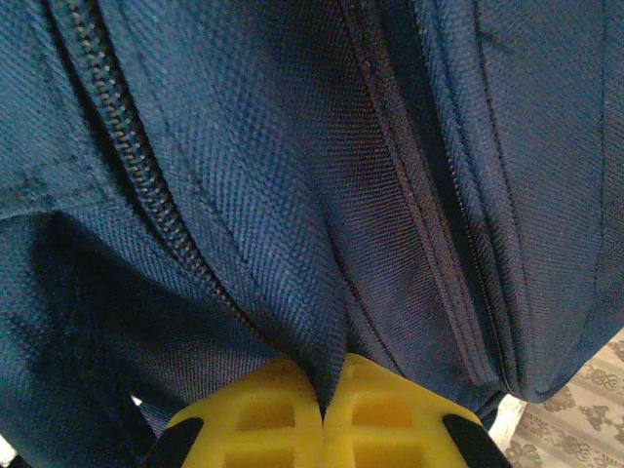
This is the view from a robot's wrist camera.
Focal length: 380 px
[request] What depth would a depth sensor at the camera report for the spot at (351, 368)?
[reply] 8.1 cm.
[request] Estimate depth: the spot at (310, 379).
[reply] Depth: 7.5 cm.
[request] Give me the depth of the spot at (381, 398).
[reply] Looks like 7.1 cm.
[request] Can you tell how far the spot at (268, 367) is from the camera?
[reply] About 8.3 cm.
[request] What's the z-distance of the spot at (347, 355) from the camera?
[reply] Its depth is about 8.8 cm.
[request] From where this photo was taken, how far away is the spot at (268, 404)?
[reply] Around 7.1 cm.
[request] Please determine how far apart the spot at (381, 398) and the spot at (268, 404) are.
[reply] Straight line: 2.1 cm.
